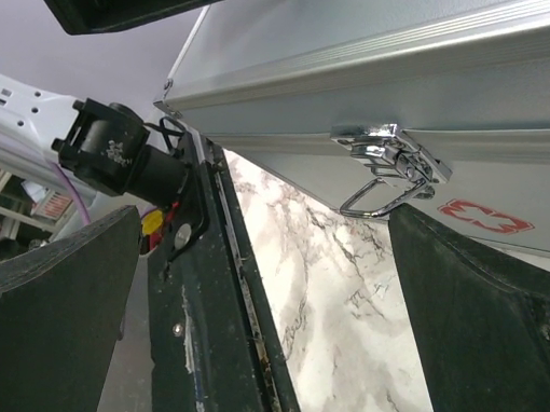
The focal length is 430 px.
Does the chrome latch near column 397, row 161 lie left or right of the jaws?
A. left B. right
B
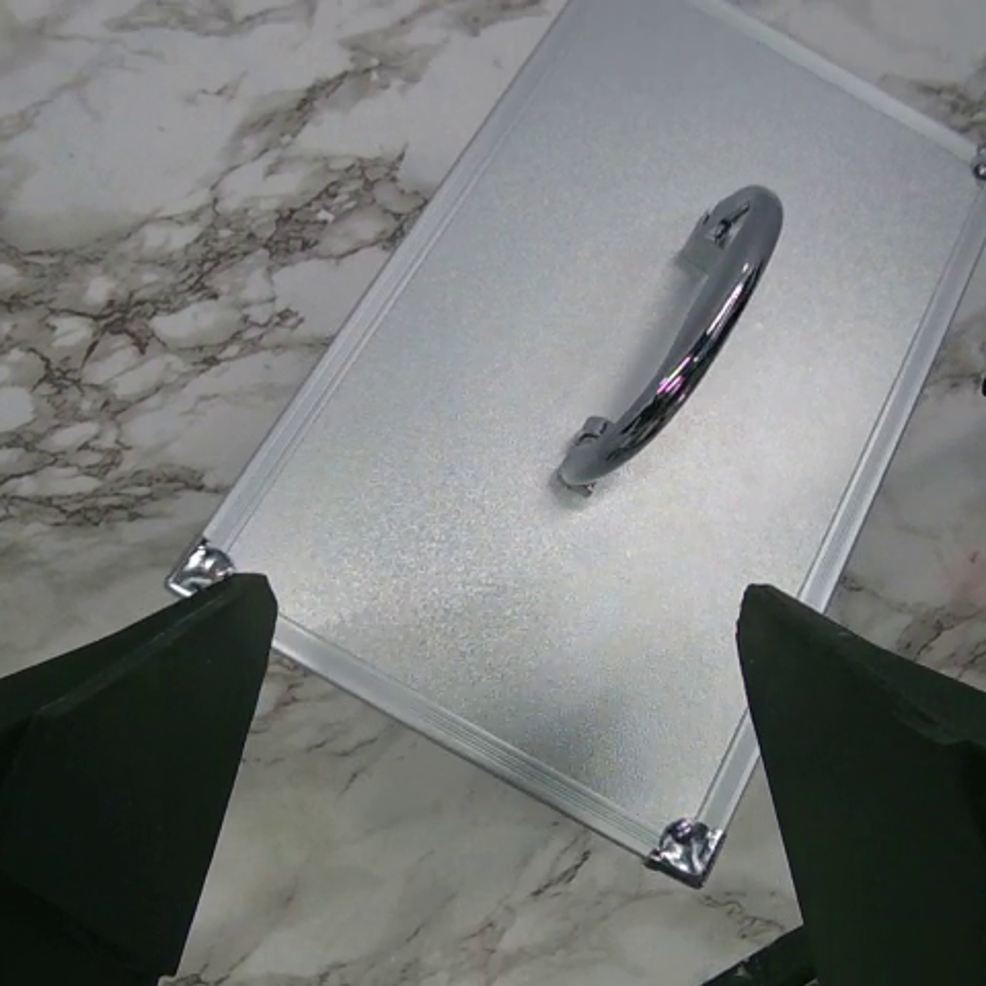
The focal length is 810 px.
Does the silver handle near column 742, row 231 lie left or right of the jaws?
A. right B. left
A
